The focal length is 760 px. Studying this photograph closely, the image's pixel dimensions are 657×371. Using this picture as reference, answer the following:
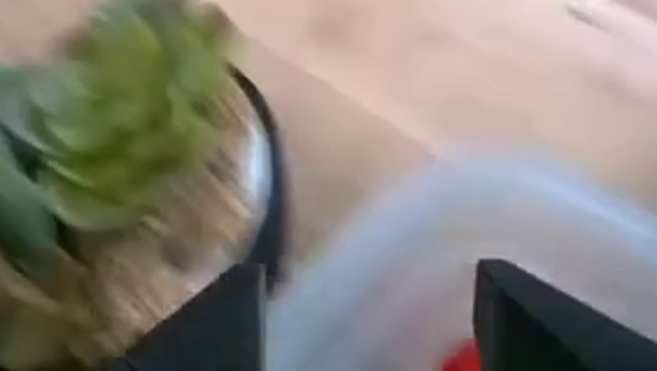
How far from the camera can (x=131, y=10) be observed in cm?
20.0

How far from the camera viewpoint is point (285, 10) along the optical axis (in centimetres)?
30.0

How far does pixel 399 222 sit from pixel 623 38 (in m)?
0.16

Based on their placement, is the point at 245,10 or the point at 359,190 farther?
the point at 245,10

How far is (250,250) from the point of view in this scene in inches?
7.24

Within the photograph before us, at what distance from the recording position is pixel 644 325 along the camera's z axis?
0.489 feet

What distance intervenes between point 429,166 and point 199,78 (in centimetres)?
9.4

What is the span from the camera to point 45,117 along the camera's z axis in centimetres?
18.6

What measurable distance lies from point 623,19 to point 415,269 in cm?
16.0

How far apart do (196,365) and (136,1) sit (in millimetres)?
153

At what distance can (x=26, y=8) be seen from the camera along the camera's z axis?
330mm

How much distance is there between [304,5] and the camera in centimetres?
30.0

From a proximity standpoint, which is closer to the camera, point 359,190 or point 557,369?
point 557,369

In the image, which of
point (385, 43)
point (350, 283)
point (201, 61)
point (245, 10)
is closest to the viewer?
point (350, 283)

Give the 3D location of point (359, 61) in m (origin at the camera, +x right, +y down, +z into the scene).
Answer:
(0.012, -0.046, 0.279)

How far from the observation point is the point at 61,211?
0.580ft

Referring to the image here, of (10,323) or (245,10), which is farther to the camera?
(245,10)

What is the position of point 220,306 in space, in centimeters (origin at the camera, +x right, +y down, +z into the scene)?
(-1.3, 1.4, 8.8)

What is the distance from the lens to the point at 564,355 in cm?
7.7

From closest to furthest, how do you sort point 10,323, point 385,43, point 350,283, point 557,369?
point 557,369, point 350,283, point 10,323, point 385,43

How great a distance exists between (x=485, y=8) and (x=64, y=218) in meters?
0.18

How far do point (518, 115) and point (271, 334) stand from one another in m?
0.15

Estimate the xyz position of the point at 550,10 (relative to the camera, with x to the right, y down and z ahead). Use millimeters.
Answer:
(81, -64, 276)
